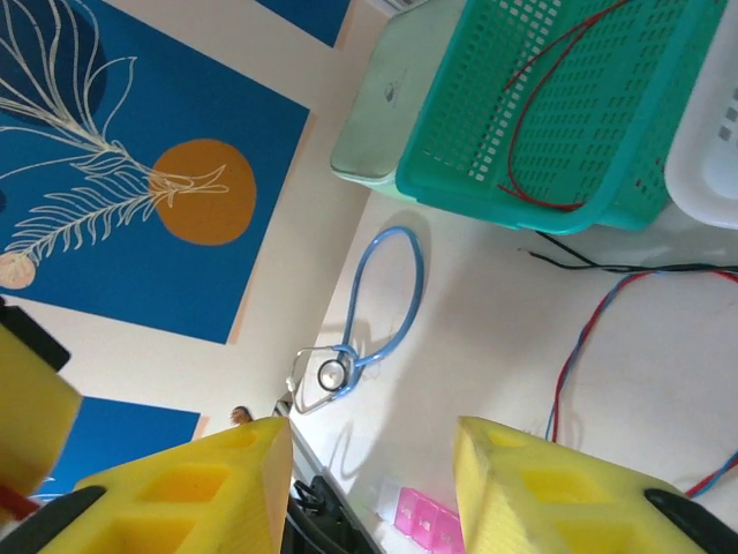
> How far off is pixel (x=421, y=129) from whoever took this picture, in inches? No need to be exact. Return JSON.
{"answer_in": 19}
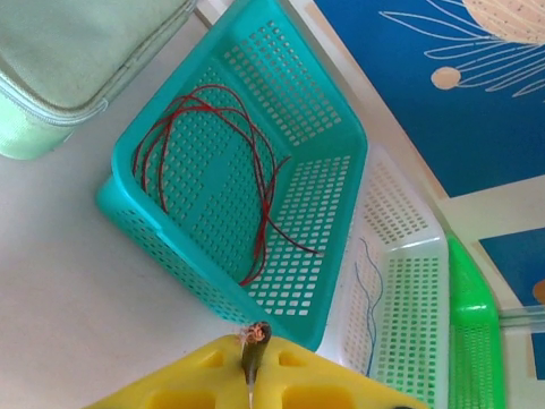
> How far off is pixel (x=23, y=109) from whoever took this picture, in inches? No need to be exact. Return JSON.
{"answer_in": 11}
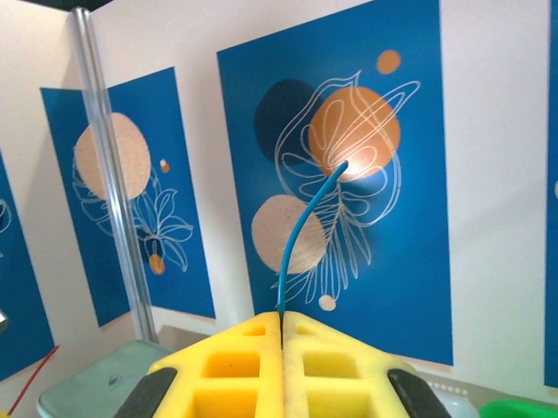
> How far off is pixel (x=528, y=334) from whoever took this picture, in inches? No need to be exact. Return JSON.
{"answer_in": 20}
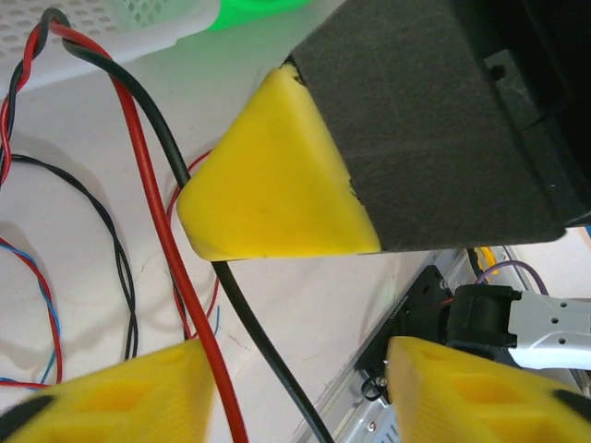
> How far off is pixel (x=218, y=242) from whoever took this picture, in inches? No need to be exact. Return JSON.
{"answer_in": 3}
